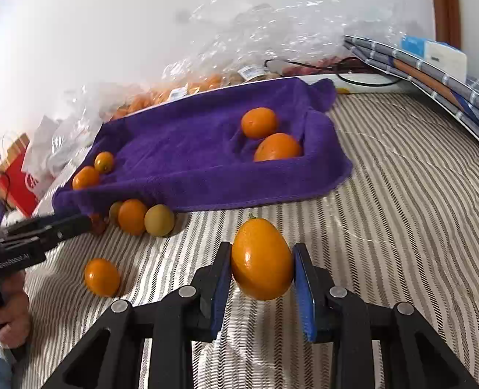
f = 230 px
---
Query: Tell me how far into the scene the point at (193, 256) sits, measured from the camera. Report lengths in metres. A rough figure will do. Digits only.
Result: 0.17
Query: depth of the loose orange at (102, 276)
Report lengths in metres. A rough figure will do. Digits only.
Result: 0.15
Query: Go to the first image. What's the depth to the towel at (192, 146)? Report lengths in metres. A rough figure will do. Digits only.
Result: 0.28
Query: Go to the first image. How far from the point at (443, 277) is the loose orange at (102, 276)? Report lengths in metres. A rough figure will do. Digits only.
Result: 0.24
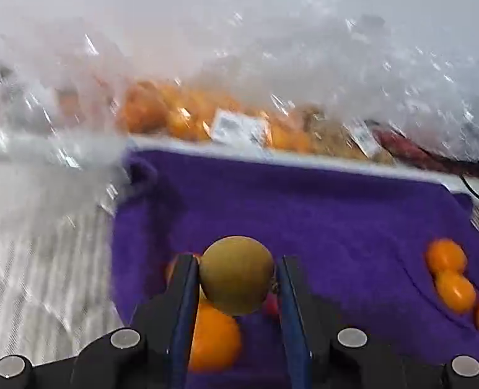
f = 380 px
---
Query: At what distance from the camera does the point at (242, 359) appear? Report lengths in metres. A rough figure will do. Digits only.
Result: 0.23
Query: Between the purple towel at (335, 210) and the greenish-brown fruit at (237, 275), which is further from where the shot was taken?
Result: purple towel
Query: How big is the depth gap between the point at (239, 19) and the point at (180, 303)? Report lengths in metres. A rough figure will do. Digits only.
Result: 0.34
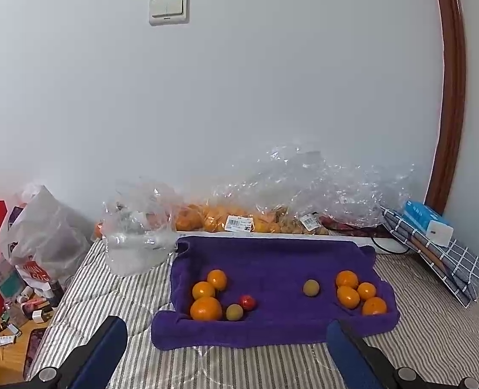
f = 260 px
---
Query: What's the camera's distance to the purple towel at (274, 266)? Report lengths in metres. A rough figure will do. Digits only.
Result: 0.46
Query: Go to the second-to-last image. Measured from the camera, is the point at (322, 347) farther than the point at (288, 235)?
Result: no
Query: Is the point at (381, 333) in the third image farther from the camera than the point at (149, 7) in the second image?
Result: no
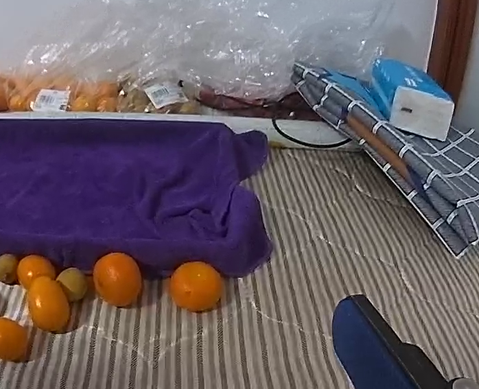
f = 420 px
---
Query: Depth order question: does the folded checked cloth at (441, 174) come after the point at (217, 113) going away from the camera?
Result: no
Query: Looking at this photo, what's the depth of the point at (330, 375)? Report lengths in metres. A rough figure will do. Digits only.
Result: 0.29
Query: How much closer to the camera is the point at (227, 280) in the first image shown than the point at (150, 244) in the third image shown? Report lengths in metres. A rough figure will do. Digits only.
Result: 0.32
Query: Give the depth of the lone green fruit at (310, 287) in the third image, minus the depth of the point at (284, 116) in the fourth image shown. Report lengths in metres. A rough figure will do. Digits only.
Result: -0.15
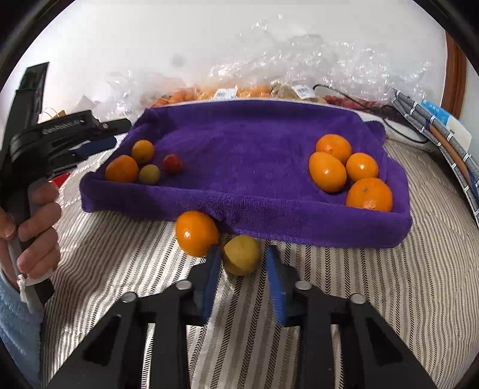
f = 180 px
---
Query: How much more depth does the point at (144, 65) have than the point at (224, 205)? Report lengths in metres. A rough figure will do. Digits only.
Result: 0.23
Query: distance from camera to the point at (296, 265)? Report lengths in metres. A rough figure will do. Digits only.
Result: 0.12
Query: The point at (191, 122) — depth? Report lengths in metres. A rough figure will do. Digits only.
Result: 0.28
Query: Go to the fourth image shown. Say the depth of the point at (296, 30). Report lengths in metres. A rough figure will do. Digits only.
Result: 0.57
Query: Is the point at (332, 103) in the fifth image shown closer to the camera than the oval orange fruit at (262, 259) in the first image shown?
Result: no
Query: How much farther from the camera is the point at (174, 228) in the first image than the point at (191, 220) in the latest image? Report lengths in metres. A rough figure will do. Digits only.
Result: 0.07
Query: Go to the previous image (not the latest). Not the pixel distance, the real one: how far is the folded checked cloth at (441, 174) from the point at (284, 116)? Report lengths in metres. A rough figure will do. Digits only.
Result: 0.22
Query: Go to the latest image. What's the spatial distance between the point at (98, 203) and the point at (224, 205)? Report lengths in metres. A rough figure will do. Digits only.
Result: 0.17
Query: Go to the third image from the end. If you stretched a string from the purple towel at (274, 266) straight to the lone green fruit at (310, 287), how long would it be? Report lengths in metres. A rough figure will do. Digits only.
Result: 0.09
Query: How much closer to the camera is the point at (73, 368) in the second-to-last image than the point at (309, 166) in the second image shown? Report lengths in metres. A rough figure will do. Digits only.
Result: 0.10
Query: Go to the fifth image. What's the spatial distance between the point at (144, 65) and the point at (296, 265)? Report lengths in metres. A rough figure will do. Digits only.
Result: 0.60
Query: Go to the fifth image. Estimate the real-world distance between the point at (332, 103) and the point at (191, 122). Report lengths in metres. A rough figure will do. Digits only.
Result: 0.28
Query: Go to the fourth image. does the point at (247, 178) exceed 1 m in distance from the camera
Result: no
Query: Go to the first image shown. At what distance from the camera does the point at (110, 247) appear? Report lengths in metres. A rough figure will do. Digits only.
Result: 0.20
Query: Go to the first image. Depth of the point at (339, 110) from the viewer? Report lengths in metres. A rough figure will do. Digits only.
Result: 0.27
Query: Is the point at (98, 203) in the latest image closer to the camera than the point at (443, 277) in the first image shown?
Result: no
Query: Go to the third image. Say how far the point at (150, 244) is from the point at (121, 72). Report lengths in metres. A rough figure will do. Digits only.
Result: 0.41
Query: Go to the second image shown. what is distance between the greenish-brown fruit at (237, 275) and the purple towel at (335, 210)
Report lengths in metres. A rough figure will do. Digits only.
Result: 0.27
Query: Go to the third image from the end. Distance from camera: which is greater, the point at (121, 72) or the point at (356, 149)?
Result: point at (356, 149)
